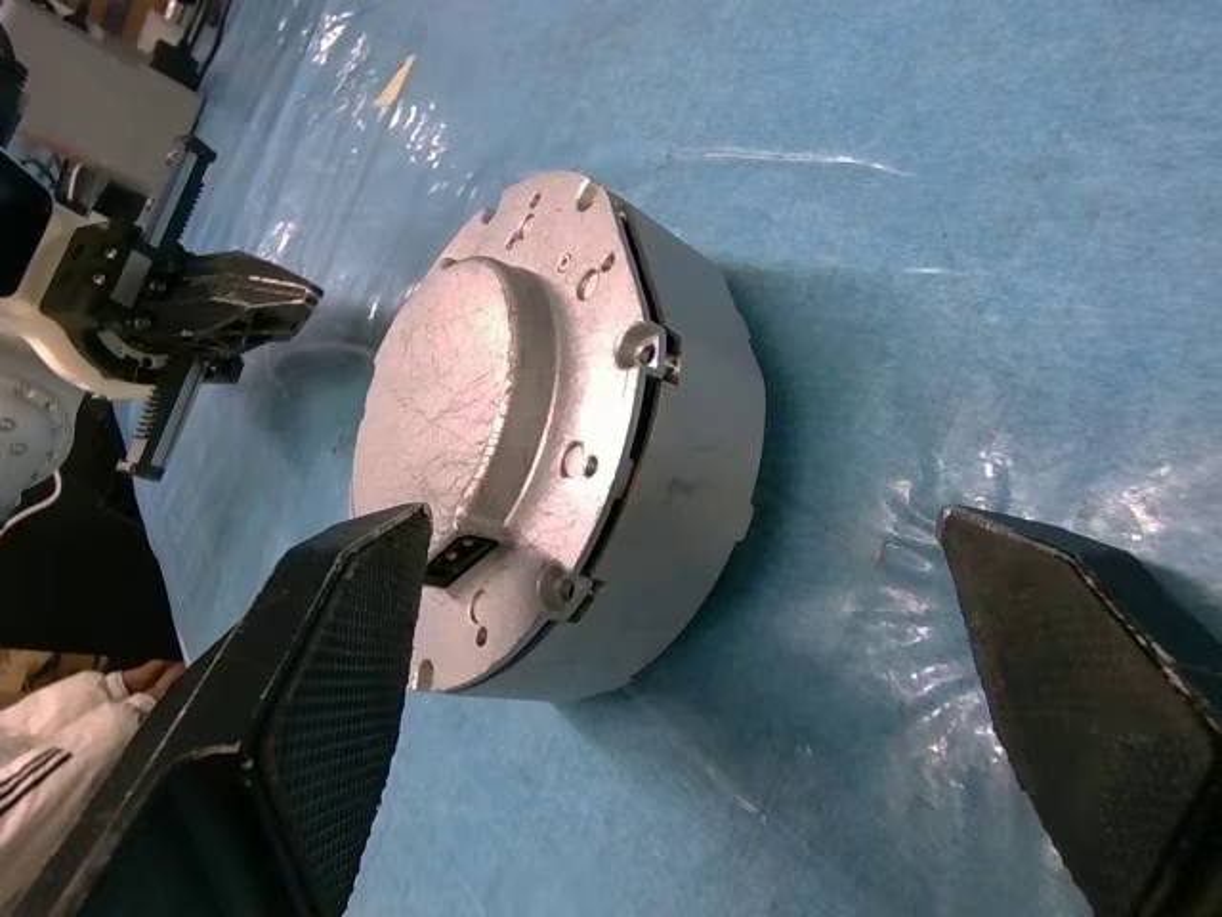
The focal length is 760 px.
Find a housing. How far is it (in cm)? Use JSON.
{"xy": [697, 480], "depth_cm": 11.3}
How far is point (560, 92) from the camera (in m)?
0.234
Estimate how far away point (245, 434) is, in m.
0.385
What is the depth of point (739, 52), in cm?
17.4
